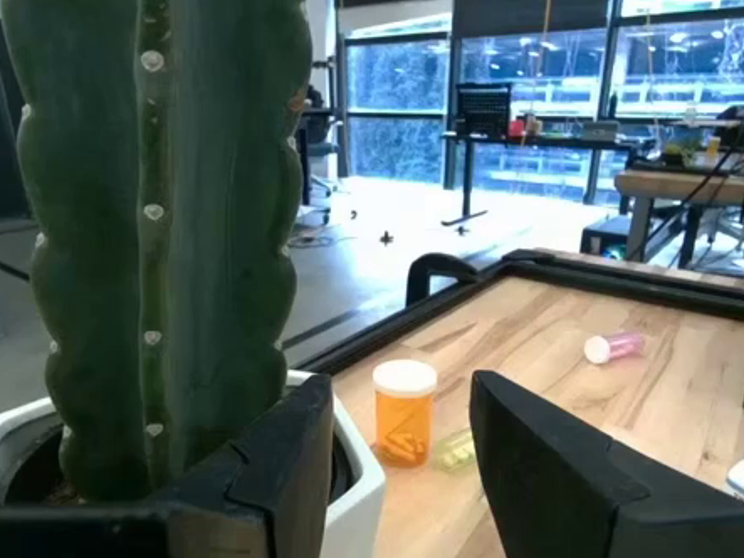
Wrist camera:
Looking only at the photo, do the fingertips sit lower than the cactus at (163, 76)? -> yes
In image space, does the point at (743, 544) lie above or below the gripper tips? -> below
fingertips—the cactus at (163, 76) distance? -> 8 cm
